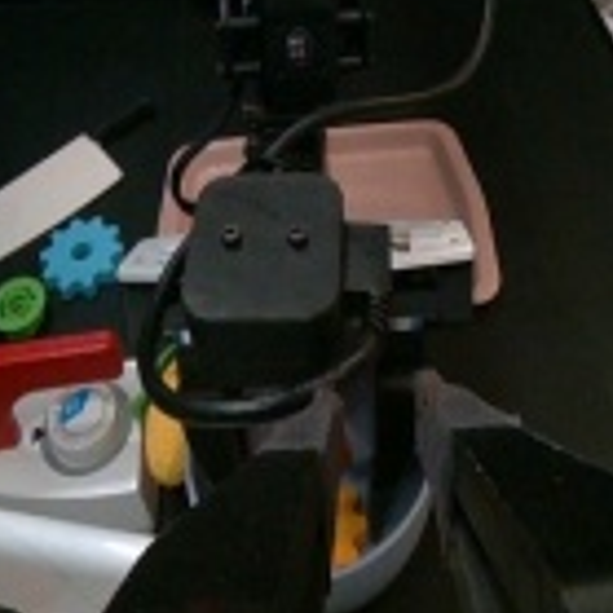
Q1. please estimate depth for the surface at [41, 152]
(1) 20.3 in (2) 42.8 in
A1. (1) 20.3 in

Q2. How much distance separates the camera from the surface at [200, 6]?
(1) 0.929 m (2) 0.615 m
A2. (2) 0.615 m

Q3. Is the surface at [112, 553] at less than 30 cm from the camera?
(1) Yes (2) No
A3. (1) Yes

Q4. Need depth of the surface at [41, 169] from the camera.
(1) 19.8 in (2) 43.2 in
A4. (1) 19.8 in

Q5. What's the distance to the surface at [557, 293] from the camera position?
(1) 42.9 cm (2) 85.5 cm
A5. (1) 42.9 cm

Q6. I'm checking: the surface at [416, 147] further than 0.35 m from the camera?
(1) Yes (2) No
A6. (1) Yes

